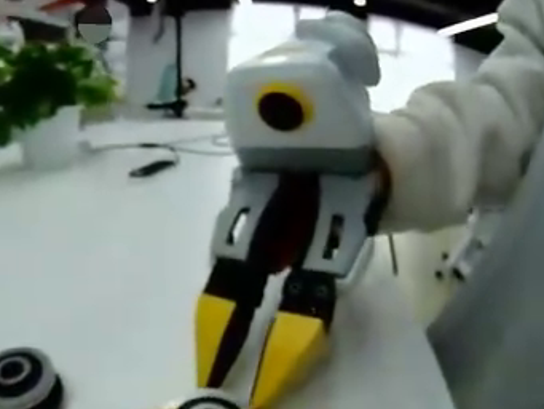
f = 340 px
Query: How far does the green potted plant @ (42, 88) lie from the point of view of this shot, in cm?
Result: roughly 52.4 centimetres
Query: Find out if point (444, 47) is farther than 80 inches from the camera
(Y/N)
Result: Y
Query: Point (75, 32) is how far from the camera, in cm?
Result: roughly 280.2 centimetres
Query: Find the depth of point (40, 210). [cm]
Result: roughly 35.9 centimetres
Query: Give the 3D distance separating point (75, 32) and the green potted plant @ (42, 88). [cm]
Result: roughly 318.4 centimetres
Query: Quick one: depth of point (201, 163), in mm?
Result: roughly 641 millimetres
